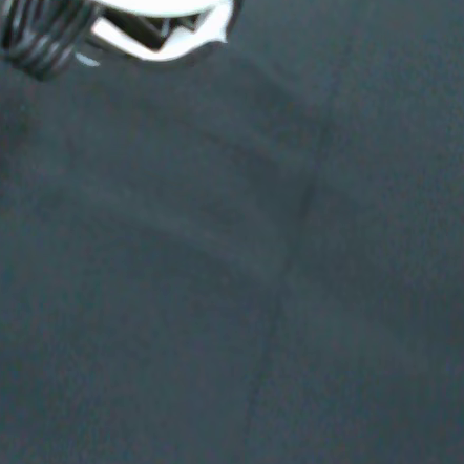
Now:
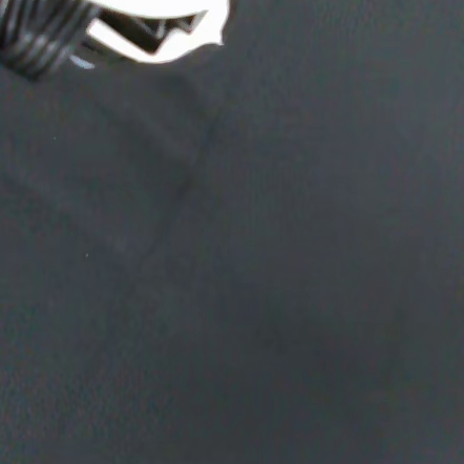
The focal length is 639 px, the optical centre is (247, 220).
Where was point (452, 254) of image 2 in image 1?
out of view
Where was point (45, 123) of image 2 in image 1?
[155, 161]
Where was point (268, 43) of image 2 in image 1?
[364, 32]
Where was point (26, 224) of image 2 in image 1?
[157, 260]
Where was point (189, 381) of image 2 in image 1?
[363, 395]
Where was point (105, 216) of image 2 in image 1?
[233, 238]
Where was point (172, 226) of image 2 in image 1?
[305, 235]
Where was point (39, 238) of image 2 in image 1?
[172, 271]
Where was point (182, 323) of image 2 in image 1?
[339, 334]
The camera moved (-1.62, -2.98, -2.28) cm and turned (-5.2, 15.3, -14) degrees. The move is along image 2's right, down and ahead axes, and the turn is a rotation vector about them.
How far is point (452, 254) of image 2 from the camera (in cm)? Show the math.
In image 1: out of view, so can't triangulate
Depth by eye ≈ 55.0 cm
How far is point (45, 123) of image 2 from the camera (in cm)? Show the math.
In image 1: (155, 161)
Lens distortion: small
Corrected for the turn = (155, 161) rotated by (5.2, -15.3, 14) degrees = (-5, 51)
Shift in y = 51 - 123 = -72 px
Pixels from centre = 51 - 220 = -169 px
Depth = (focal length · move down - pixels from centre · move ahead) / shift = (639 · (-2.98) - (-169) · (-2.28)) / (-72) = (-1904.22 - 385.32) / (-72) = -2289.54 / (-72) = 31.8 cm
